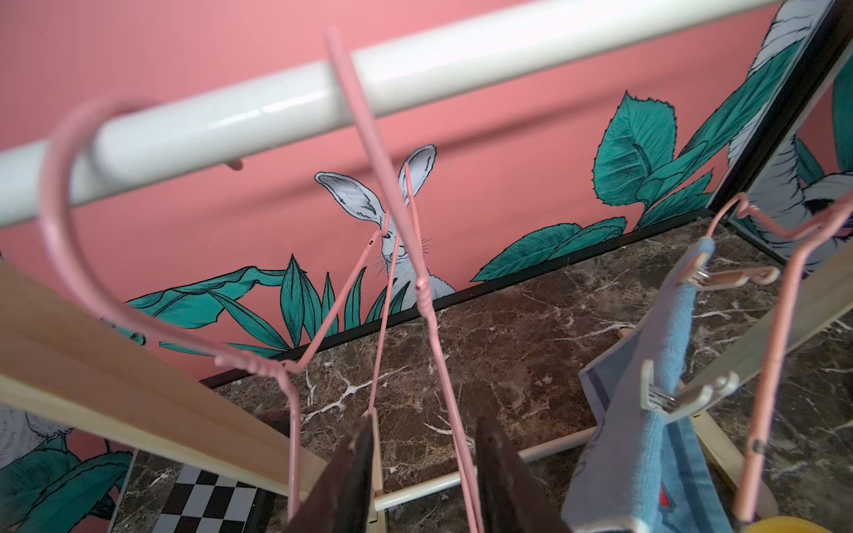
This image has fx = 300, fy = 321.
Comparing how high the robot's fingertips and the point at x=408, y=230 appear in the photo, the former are lower.
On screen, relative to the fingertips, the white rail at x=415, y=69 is higher.
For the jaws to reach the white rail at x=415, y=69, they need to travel 0 centimetres to the left, 9 centimetres up and 1 centimetre forward.
